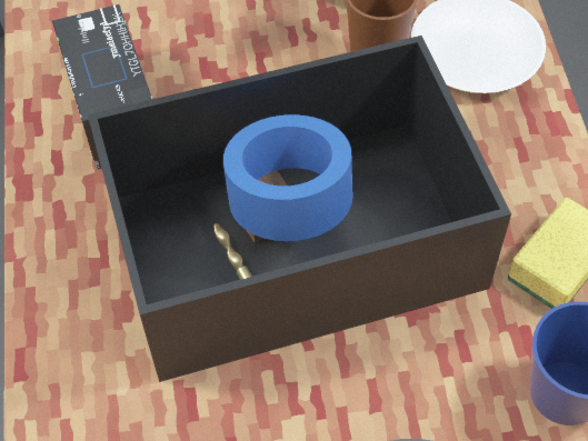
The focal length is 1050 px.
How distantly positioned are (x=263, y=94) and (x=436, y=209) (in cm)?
19.3

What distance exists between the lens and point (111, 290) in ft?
3.055

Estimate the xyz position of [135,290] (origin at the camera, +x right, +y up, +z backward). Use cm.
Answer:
(-12.0, -5.3, -79.3)

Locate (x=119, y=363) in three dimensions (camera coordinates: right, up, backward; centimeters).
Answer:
(-14.8, -12.2, -89.2)

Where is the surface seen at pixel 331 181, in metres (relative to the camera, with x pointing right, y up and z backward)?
(0.031, 0.032, -0.854)

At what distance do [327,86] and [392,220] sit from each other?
0.137 m

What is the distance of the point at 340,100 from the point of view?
0.963m

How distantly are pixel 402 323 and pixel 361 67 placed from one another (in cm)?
23.0

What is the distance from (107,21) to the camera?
1007 mm

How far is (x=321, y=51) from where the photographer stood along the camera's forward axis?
3.554 ft

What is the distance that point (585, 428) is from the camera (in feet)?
2.800

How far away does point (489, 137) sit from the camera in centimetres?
102.0

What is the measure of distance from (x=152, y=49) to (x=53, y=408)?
0.401 meters

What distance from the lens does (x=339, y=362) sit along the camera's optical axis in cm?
88.9

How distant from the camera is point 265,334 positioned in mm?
869

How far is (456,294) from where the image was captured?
916 mm
